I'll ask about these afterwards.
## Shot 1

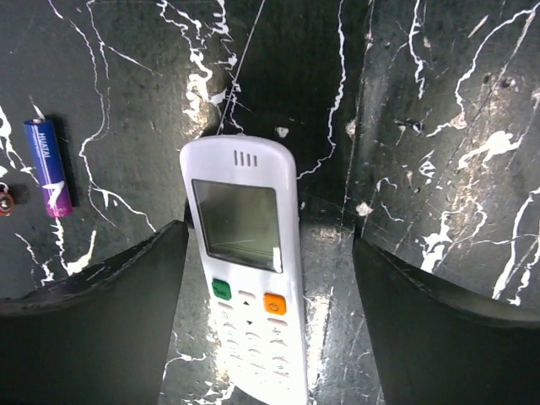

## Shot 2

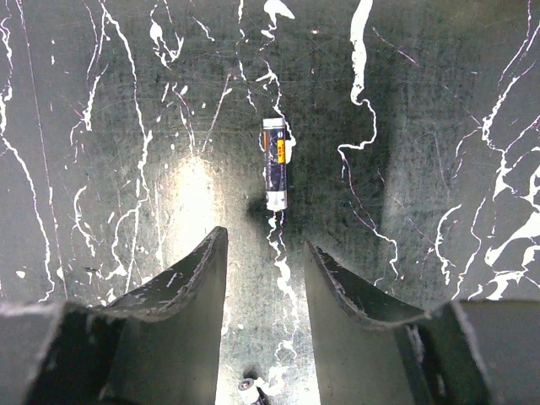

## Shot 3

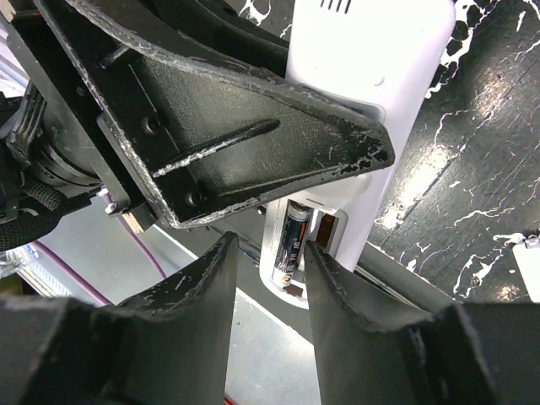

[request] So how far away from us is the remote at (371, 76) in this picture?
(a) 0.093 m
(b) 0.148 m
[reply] (a) 0.093 m
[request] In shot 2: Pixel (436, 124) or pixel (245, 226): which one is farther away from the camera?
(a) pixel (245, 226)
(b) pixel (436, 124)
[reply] (a) pixel (245, 226)
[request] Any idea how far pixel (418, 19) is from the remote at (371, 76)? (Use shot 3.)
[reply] 0.017 m.
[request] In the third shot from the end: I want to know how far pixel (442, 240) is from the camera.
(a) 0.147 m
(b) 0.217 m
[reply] (a) 0.147 m
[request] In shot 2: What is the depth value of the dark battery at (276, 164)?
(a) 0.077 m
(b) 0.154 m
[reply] (b) 0.154 m
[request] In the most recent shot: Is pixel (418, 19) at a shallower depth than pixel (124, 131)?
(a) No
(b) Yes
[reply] (b) Yes
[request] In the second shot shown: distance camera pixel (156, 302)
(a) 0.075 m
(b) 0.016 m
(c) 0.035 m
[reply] (a) 0.075 m
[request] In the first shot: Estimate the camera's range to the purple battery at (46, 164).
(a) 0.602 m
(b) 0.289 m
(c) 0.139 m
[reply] (c) 0.139 m
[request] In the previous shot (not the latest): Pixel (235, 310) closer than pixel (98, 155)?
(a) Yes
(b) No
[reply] (a) Yes
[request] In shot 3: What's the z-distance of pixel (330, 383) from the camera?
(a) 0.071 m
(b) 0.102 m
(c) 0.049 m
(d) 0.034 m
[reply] (b) 0.102 m
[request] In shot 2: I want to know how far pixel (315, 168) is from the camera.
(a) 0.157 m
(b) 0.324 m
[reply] (a) 0.157 m
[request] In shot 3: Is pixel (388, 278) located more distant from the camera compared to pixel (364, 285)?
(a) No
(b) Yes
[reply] (b) Yes
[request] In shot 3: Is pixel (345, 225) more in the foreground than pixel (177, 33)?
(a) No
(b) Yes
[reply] (a) No
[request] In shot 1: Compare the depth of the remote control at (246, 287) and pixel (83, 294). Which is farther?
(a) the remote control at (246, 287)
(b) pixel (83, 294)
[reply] (a) the remote control at (246, 287)
